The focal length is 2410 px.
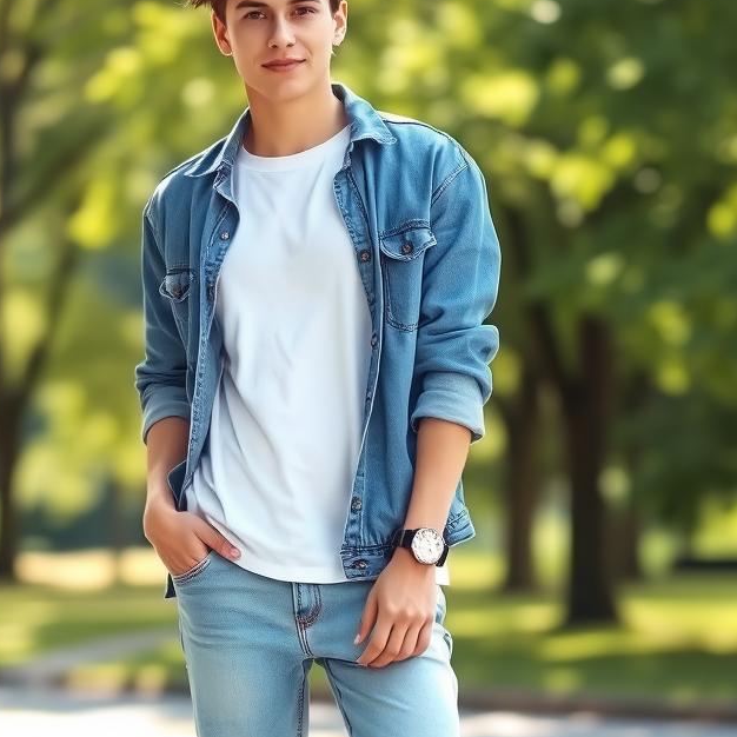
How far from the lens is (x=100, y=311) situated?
44.4 m

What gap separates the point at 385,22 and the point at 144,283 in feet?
60.7

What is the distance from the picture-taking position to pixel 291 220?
4090 mm

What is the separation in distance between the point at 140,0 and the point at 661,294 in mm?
8085

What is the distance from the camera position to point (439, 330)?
4.08 meters

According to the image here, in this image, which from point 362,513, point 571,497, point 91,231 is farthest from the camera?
point 571,497

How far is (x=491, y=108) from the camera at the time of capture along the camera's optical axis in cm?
2020

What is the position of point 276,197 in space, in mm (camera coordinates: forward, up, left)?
(4126, 293, 158)

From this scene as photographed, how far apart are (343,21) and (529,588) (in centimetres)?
3230

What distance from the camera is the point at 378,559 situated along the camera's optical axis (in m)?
4.00

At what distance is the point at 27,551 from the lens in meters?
74.2

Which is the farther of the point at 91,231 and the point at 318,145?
the point at 91,231

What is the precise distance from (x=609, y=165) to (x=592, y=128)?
0.88m

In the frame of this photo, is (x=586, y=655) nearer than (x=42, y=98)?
Yes

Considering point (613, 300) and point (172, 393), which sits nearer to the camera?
point (172, 393)

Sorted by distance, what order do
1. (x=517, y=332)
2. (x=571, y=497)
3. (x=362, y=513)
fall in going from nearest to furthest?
(x=362, y=513), (x=571, y=497), (x=517, y=332)

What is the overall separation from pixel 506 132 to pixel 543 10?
12.8ft

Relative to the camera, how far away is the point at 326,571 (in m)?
3.98

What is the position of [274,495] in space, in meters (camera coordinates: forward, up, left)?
(4.01, -0.21, 0.16)

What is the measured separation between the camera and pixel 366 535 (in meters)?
3.99

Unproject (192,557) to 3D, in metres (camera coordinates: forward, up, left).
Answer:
(4.01, -0.31, 0.29)

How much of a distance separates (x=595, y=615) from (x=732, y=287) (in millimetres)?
9157

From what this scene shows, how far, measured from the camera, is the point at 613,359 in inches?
1020
